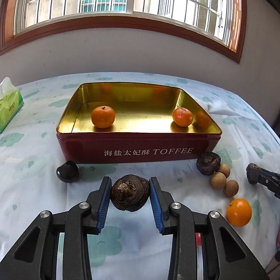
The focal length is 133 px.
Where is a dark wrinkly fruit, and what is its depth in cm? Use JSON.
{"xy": [130, 195], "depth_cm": 10.2}
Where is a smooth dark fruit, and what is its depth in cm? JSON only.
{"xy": [67, 172], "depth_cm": 13.7}
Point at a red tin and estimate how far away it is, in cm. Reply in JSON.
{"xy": [140, 148], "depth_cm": 16.0}
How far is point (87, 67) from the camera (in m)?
0.555
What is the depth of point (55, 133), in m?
0.205
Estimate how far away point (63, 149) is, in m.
0.150
